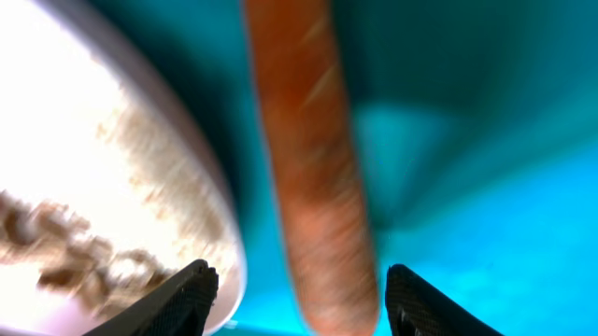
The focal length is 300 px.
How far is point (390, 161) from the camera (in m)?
0.090
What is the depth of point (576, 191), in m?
0.089
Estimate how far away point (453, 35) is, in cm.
6.7
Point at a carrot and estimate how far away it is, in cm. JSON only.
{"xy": [304, 102], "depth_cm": 7.0}
